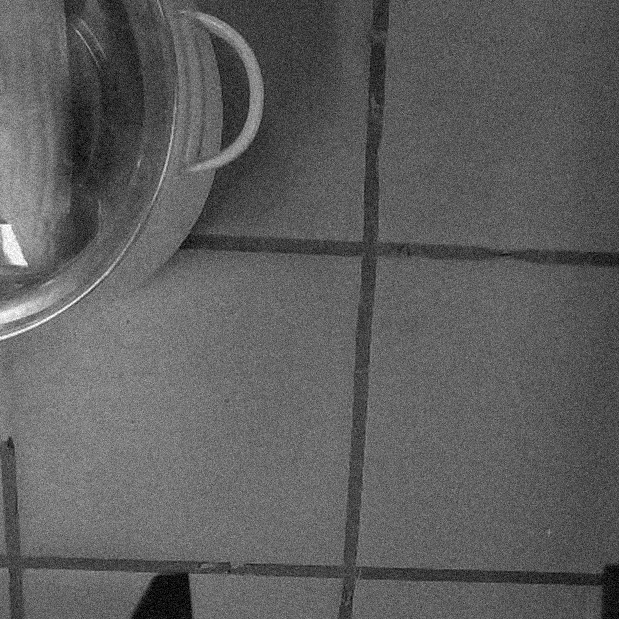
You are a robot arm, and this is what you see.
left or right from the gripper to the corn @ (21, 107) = left
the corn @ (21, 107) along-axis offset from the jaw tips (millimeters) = 196
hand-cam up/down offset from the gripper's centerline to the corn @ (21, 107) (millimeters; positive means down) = -153
